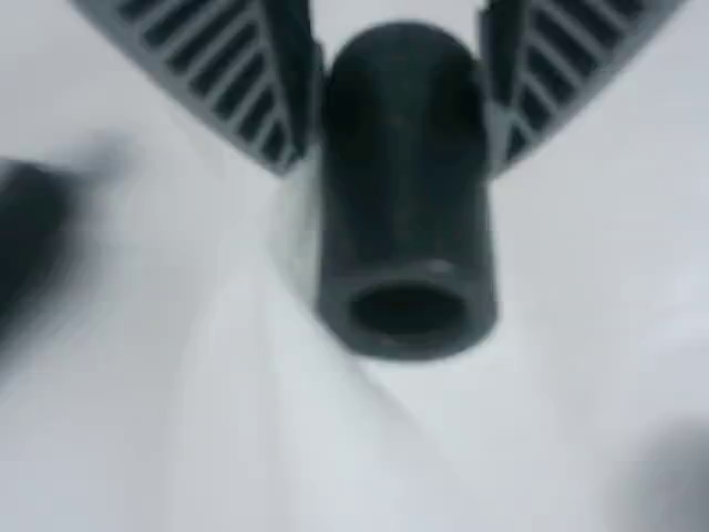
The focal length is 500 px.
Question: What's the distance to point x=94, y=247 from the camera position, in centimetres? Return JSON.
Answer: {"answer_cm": 15.8}

